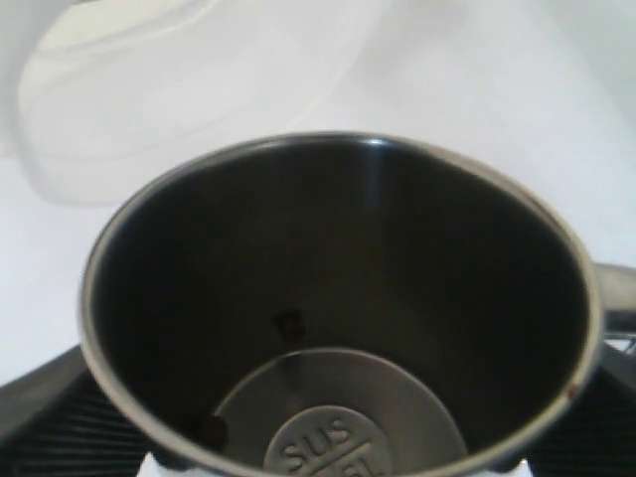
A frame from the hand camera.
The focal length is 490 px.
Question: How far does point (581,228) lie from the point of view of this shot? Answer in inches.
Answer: about 11.0 in

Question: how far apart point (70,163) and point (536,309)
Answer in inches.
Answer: about 12.5 in

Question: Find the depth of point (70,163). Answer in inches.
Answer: about 13.0 in

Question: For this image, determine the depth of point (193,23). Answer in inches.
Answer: about 13.3 in

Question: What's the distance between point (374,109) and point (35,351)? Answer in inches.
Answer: about 10.4 in

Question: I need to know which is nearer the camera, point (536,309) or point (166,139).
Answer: point (536,309)

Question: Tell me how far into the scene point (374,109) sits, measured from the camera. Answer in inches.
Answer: about 12.2 in

